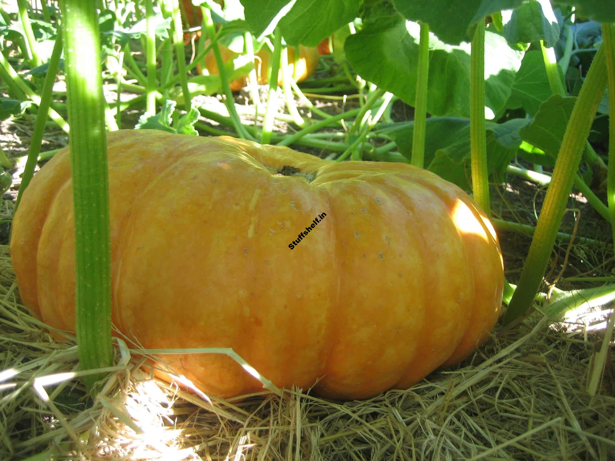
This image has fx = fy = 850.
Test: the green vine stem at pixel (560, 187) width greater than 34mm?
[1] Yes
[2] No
2
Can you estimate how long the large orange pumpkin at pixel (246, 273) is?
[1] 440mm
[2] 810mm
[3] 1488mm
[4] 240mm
1
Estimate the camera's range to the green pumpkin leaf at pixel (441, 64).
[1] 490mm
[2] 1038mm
2
